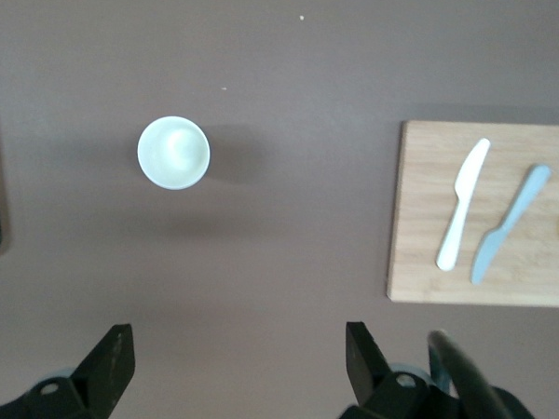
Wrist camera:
**Say whether the wooden cutting board at (429, 214) is left of the gripper. (Y/N)**
N

**What's the approach-axis offset to the wooden cutting board at (429, 214) from the fingertips?**
0.298 m

